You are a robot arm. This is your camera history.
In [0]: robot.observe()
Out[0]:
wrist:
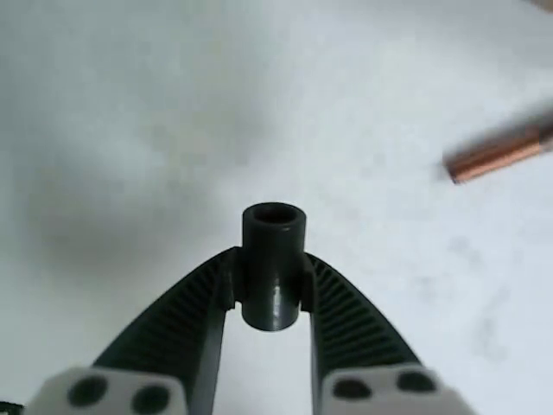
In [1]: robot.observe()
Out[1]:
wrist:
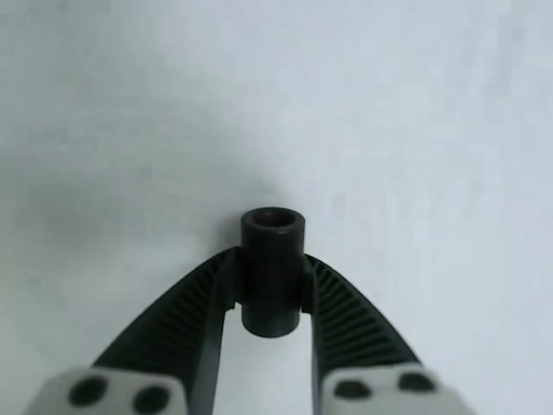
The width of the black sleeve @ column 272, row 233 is 20 millimetres.
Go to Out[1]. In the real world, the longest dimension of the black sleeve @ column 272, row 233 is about 41 millimetres.
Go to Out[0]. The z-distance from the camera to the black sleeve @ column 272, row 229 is 112 millimetres.
